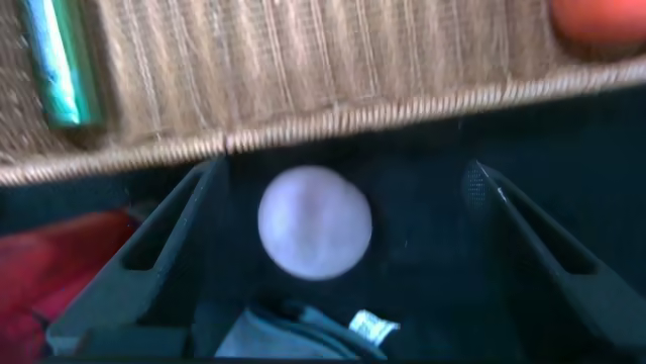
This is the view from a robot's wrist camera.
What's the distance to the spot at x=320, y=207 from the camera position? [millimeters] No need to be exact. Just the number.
178
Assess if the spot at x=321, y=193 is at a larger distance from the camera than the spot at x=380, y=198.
No.
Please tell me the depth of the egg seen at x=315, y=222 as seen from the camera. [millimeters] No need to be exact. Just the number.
178
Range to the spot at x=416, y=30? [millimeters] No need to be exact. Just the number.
202
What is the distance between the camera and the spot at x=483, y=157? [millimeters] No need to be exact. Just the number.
215
